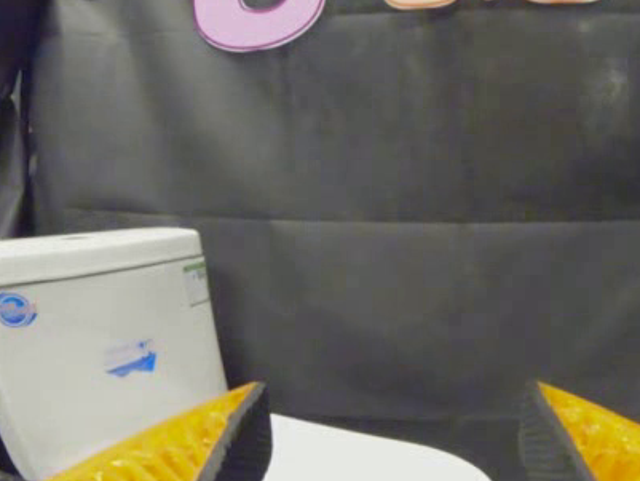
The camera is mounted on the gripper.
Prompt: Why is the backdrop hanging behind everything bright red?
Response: The backdrop is actually black or dark grey, not red.

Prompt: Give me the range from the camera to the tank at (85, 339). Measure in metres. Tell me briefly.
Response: 0.545 meters.

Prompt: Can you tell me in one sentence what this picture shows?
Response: A white toilet stands in front of a black fabric backdrop, with colorful cutout shapes along the top edge and two orange-and-black gripper fingers at the bottom.

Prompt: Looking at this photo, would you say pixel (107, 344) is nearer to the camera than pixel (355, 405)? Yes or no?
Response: Yes

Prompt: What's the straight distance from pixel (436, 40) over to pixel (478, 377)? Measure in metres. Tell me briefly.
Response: Looks like 0.580 meters.

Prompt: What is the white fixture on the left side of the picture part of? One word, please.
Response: Toilet

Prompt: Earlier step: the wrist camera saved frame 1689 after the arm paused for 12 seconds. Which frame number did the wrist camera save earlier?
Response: Frame 1689

